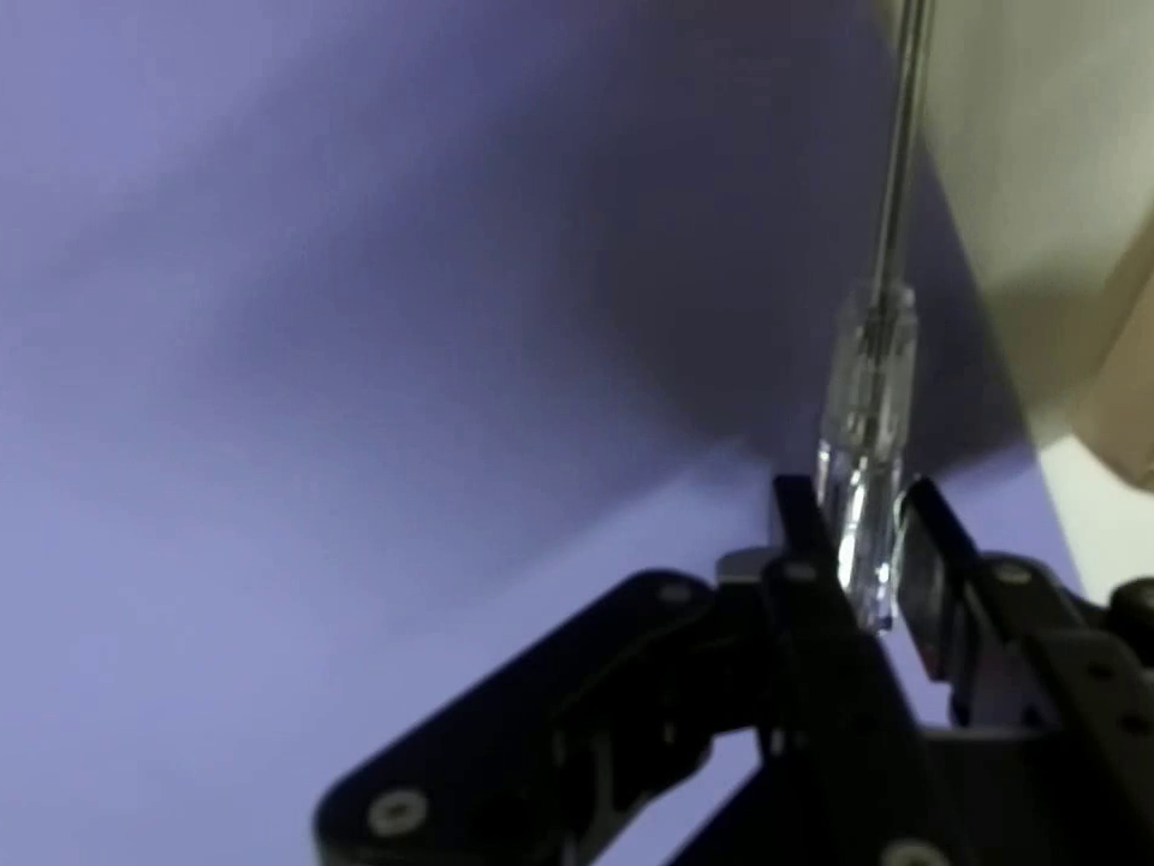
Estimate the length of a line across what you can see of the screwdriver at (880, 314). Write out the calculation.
Physical span ≈ 1.3 cm
Endpoints: (846, 312), (918, 318)
Span in pixels = √((918 - 846)² + (318 - 312)²) = 72 px
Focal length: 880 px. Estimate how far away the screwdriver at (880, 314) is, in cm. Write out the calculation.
Distance = focal length · physical span / span in pixels = 880 · 1.3 / 72 = 15.9 cm
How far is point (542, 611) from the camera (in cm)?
18.5
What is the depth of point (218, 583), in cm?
17.9
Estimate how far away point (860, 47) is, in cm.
14.8
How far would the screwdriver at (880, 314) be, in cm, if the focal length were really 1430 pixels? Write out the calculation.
Distance = focal length · physical span / span in pixels = 1430 · 1.3 / 72 = 25.8 cm
